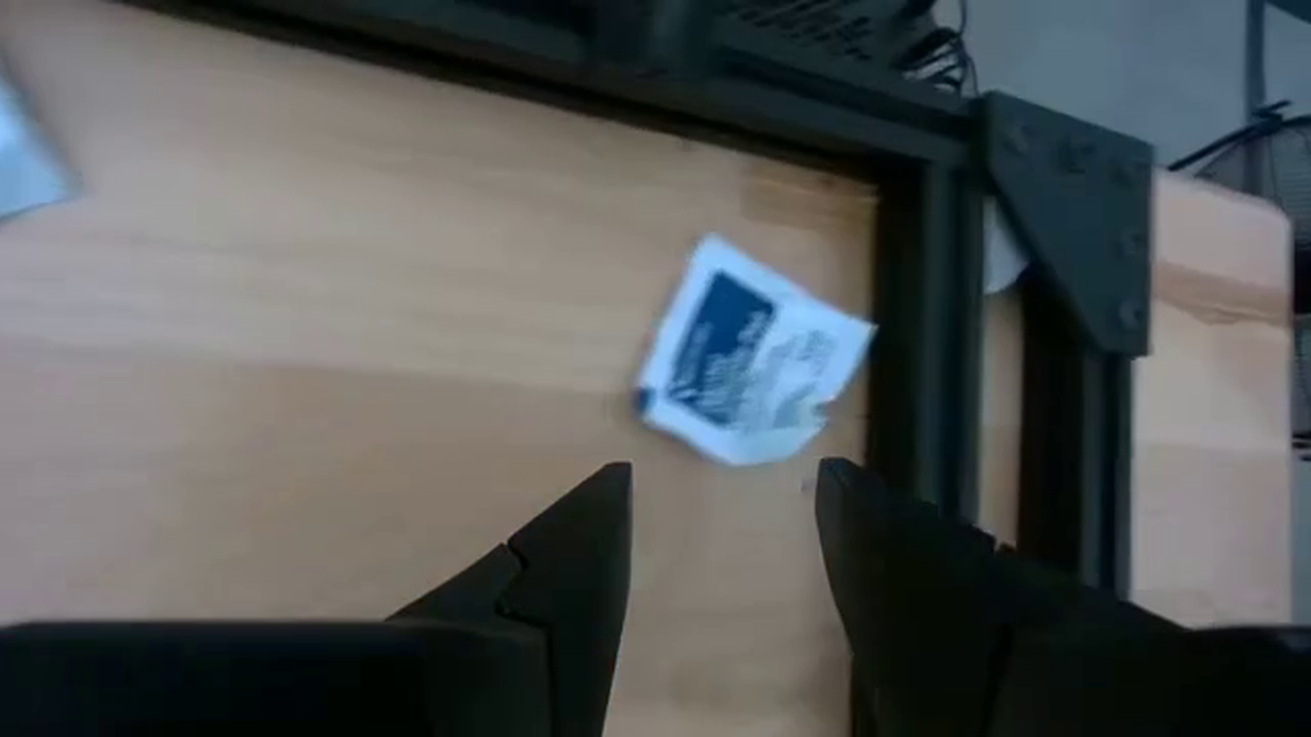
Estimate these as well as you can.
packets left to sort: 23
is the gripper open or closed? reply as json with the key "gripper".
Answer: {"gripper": "open"}
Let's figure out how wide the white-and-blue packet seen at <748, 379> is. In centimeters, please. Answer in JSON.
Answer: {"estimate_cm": 4.7}
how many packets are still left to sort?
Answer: there are 23 packets left to sort.
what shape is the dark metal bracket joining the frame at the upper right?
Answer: roughly triangular, with cut corners
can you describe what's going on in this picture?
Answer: a dark gripper is pointed at a light wooden surface, with its two jaws showing at the bottom. a small crumpled packet with printing on it lies on the wood, and part of another pale item shows at the left edge. dark metal framing runs along the top and right, with some cables in the top right.
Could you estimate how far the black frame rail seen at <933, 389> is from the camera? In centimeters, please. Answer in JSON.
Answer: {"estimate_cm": 16.1}
